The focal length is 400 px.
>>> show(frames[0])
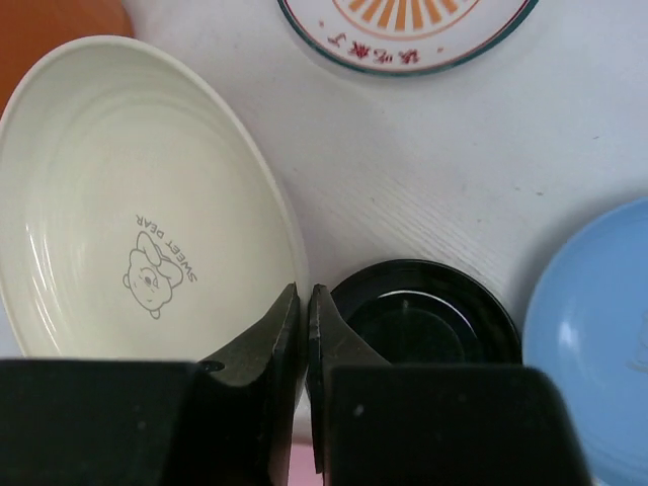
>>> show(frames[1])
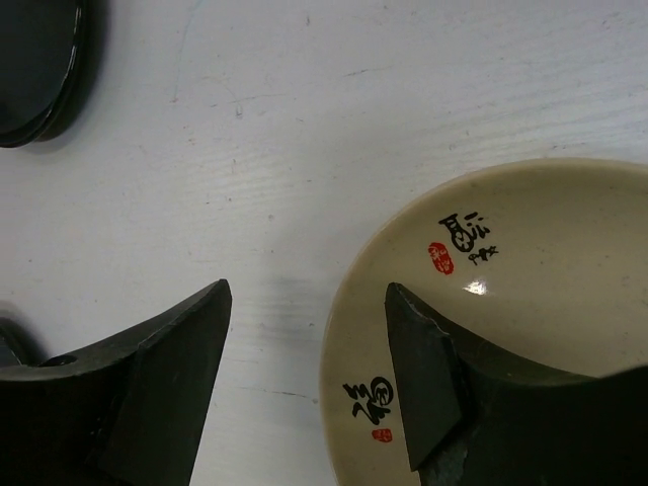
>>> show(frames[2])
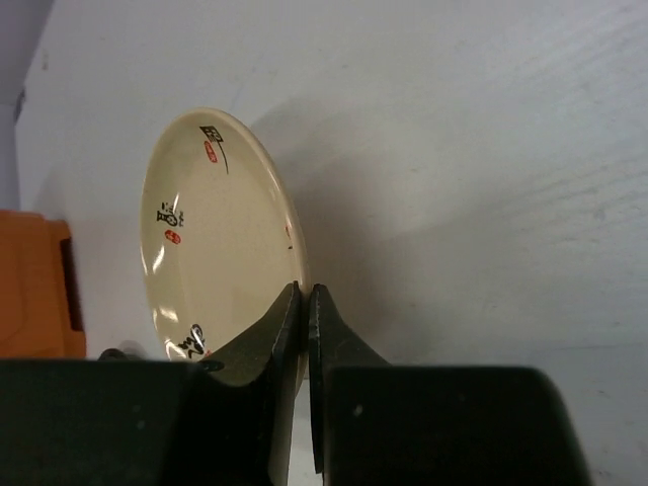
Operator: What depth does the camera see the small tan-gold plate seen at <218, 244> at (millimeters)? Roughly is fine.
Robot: about 200 mm
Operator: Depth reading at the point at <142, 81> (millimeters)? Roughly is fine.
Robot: about 343 mm
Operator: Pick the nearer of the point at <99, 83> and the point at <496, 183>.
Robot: the point at <496, 183>
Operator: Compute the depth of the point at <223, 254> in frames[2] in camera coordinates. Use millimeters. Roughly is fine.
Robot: about 199 mm
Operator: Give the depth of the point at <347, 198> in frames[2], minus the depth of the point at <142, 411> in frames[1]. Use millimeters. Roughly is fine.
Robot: 110 mm
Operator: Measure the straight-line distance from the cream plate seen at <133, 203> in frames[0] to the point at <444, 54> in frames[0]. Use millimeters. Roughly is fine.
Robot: about 230 mm
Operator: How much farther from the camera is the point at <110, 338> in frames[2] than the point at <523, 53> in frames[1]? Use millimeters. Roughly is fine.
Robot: 291 mm
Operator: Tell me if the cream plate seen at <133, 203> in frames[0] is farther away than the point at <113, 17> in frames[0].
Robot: nope
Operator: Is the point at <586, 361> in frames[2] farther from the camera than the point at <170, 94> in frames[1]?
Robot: nope
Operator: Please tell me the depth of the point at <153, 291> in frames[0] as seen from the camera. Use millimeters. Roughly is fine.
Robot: about 211 mm
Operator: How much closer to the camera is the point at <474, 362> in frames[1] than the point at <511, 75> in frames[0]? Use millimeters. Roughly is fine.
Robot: 205 mm
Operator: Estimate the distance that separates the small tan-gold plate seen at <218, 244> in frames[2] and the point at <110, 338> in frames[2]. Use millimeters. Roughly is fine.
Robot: about 289 mm
